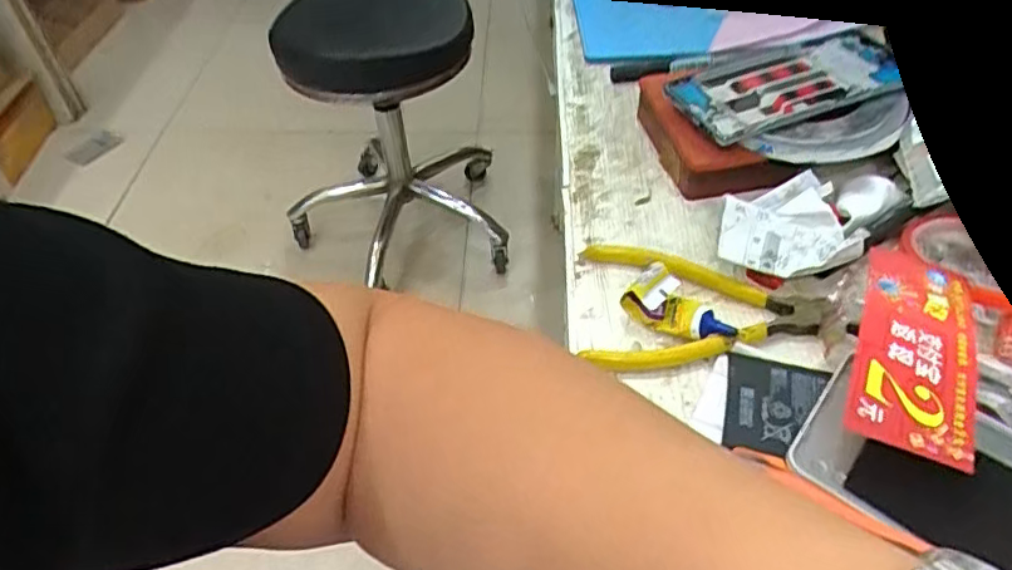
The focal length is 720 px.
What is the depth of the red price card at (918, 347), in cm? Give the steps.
Edge pixels: (935, 268), (907, 451)
Actual span across the line of sight ≈ 8.9 cm
Span in pixels = √((935 − 907)² + (451 − 268)²) = 185 px
Distance = focal length × actual span / span in pixels = 720 × 8.9 / 185 = 34.6 cm
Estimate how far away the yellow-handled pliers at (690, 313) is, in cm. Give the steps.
Edge pixels: (579, 255), (840, 318)
Actual span across the line of sight ≈ 14.5 cm
Span in pixels = √((840 − 579)² + (318 − 255)²) = 268 px
Distance = focal length × actual span / span in pixels = 720 × 14.5 / 268 = 39.0 cm
